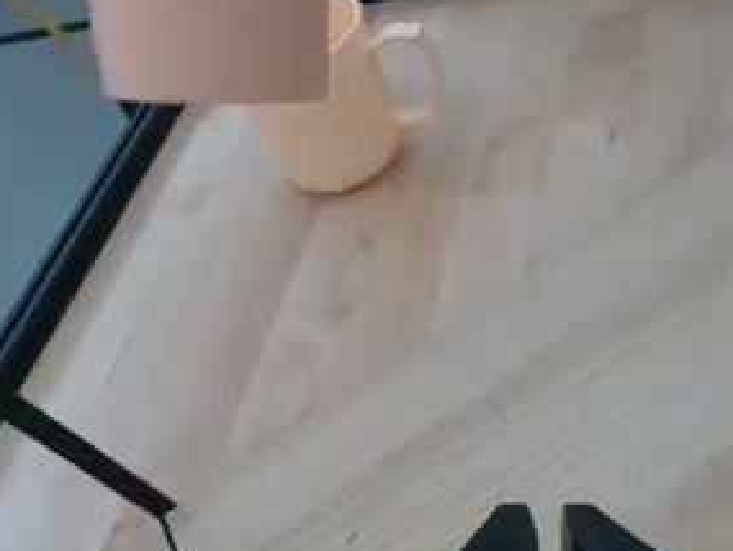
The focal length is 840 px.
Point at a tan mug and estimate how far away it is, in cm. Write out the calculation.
Position in the image: (338, 135)
Edges: (298, 182), (400, 24)
Span in the image = sqrt((400 - 298)**2 + (182 - 24)**2) = 188 px
True span ~ 10.9 cm
Depth = focal length * true span / span in the image = 840 * 10.9 / 188 = 48.7 cm
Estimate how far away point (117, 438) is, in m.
0.443
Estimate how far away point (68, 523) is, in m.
0.418
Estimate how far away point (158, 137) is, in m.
0.605
